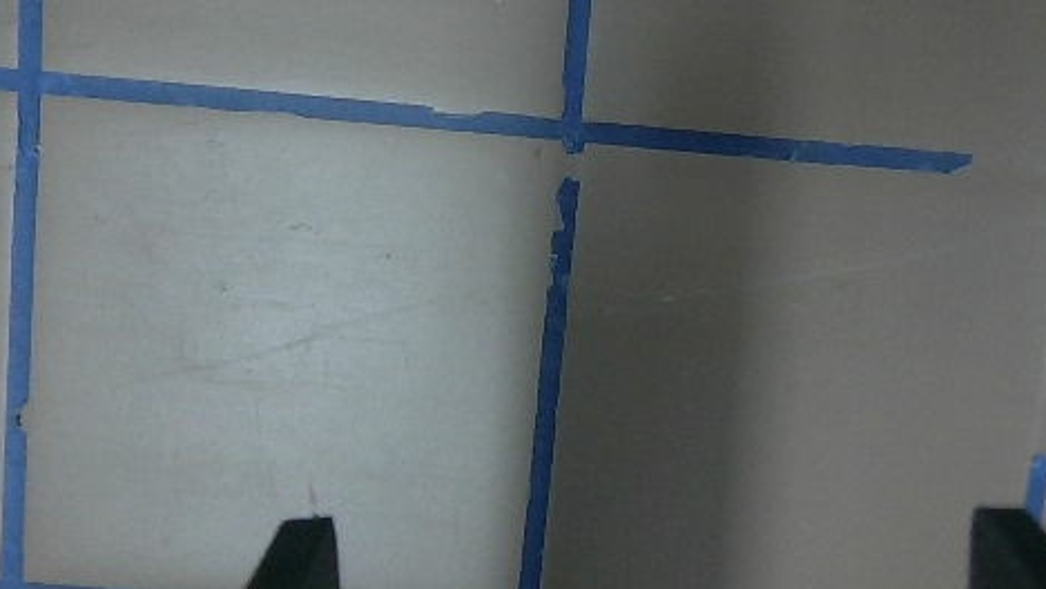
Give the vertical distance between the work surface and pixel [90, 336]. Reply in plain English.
Measured up from the work surface, pixel [90, 336] is at 0.0 in.
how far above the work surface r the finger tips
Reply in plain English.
To bring its tips level with the work surface, the hand must descend 12.4 in.
